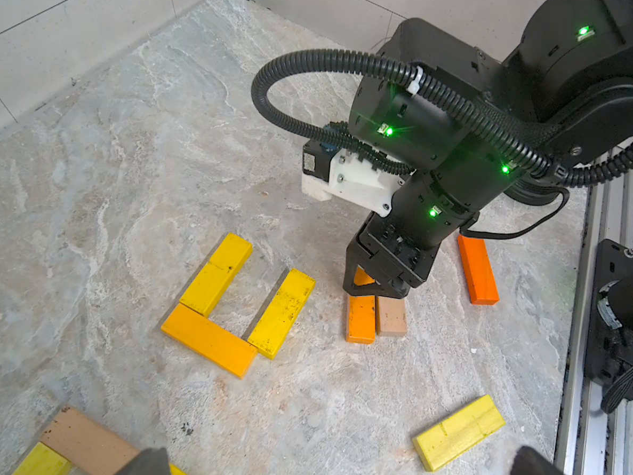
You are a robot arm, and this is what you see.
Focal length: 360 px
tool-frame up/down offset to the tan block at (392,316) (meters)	down: 0.140
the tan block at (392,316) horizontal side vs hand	right
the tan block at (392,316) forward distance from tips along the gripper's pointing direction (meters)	0.251
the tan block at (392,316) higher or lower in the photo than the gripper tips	higher
